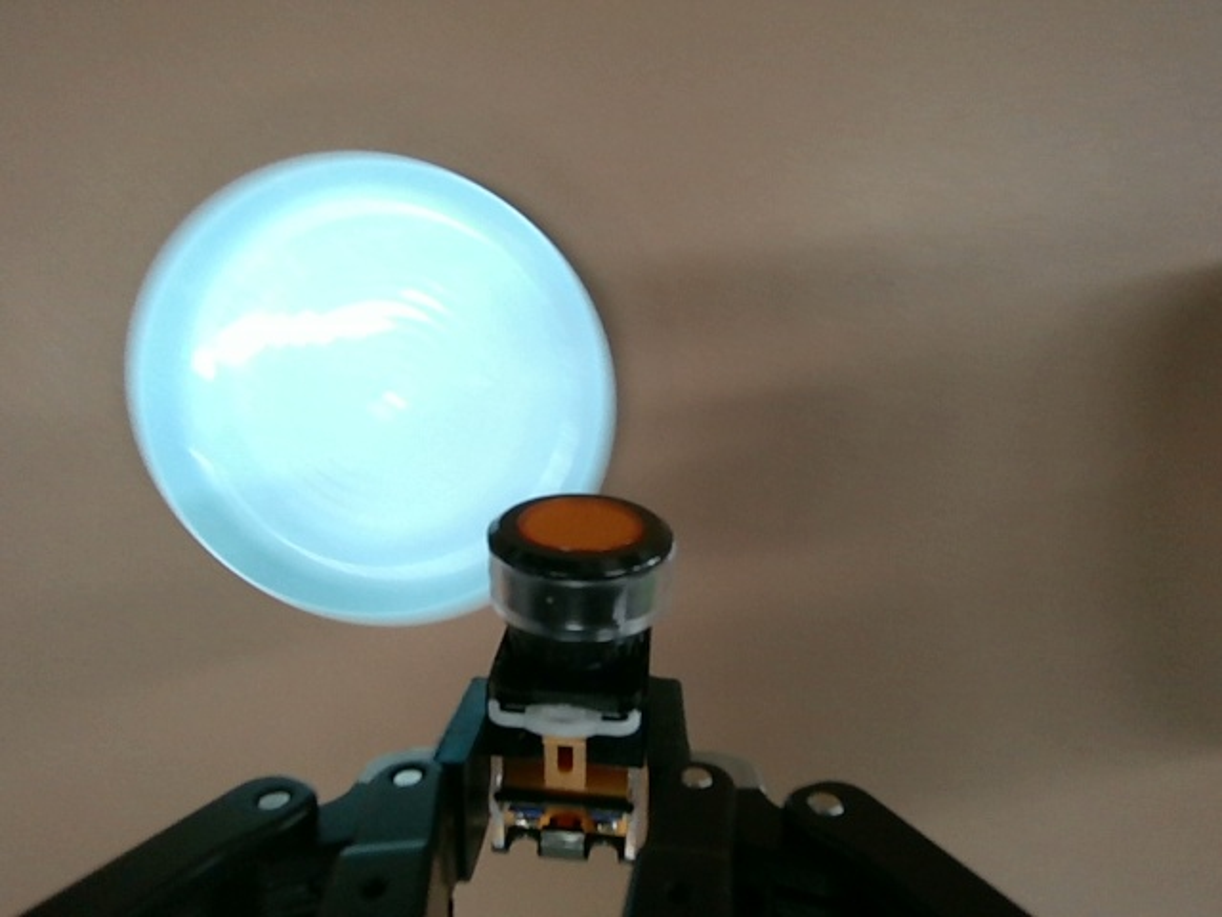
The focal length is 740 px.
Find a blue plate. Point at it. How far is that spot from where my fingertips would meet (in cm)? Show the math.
Where the fingertips would meet: pixel (570, 746), depth ≈ 16.4 cm
Blue plate: pixel (371, 362), depth ≈ 30.3 cm
Forward = object depth - fingertip depth = 30.3 - 16.4 = 13.9 cm
Right of the fingertips ≈ -9.0 cm
Down from the fingertips ≈ -10.5 cm
Straight-line distance = √(forward² + right² + down²) = √(13.9² + (-9.0)² + (-10.5)²) = 19.6 cm
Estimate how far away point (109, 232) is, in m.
0.289
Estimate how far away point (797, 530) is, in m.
0.344
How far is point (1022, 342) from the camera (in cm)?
33.7
